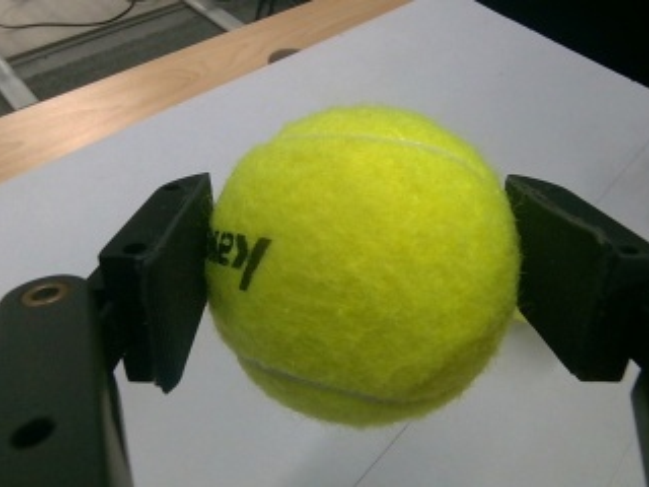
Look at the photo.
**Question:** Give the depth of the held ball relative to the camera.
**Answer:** 7.9 cm

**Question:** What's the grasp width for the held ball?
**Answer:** 6.4 cm

